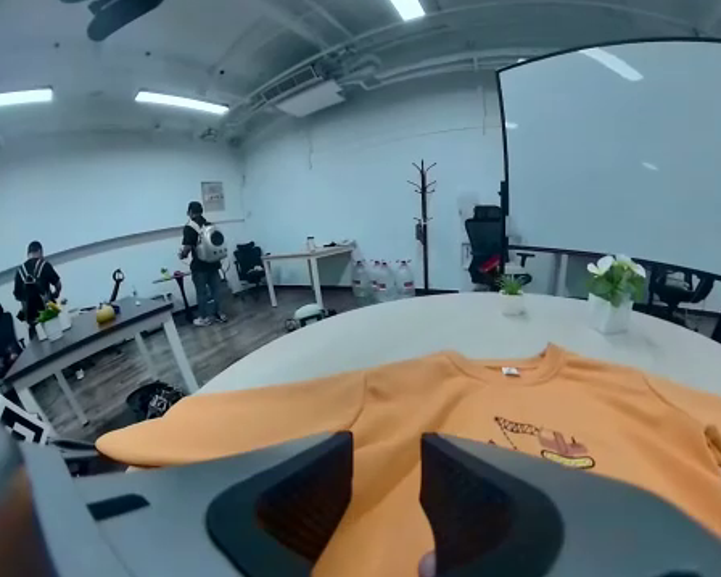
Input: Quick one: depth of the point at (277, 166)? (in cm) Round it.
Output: 410 cm
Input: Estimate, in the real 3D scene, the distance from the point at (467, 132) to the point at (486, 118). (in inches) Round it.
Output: 12 in
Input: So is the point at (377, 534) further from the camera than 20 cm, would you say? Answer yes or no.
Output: No
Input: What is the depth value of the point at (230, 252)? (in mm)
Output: 4519 mm
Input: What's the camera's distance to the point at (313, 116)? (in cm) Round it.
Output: 354 cm
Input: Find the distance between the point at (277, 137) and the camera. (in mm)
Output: 3974 mm
